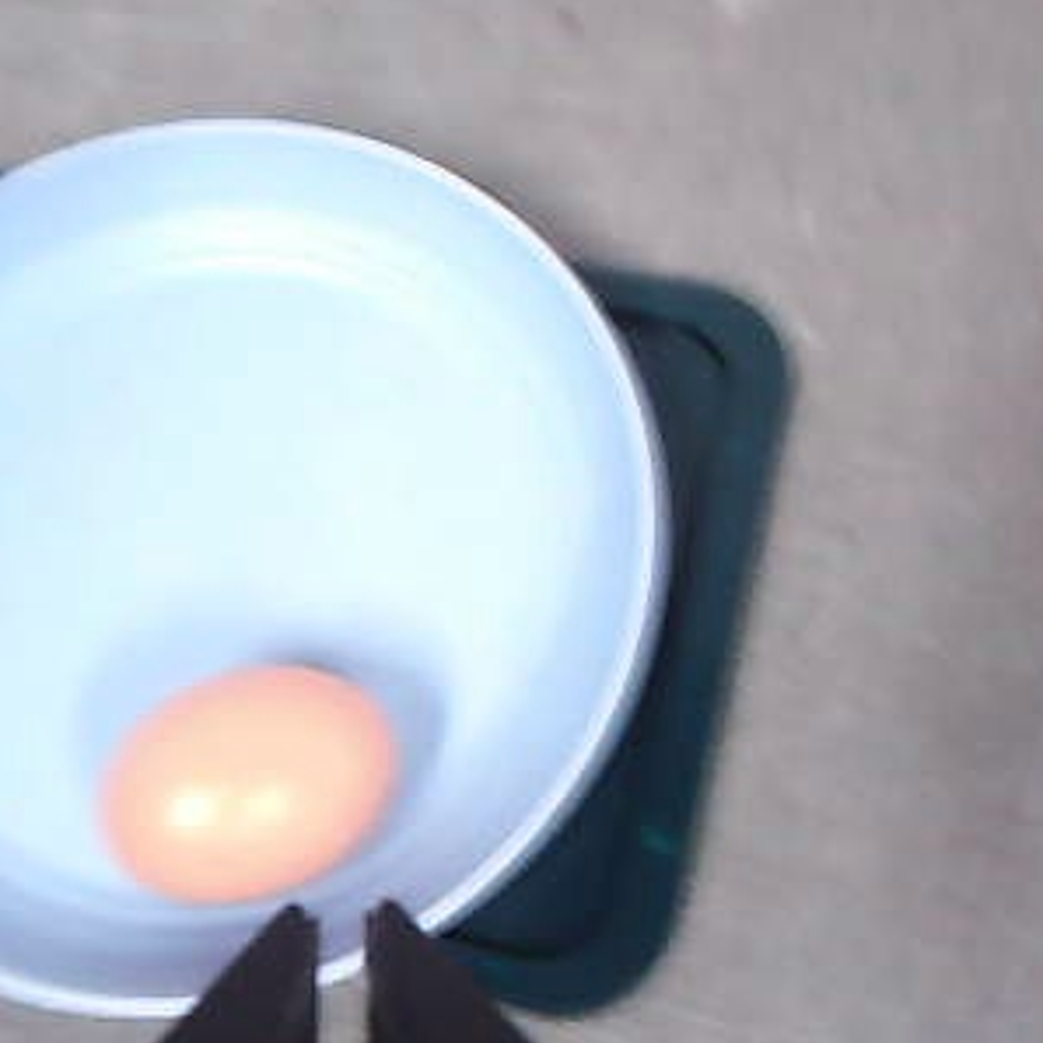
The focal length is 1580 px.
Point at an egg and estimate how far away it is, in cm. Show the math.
Position in the image: (253, 782)
Edge pixels: (107, 832), (392, 737)
Apparent size = √((392 - 107)² + (832 - 737)²) = 300 px
Actual size ≈ 5.8 cm
Distance from the camera = focal length · actual size / apparent size = 1580 · 5.8 / 300 = 30.5 cm
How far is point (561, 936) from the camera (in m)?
0.320
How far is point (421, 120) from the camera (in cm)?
39.8
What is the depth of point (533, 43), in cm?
40.0
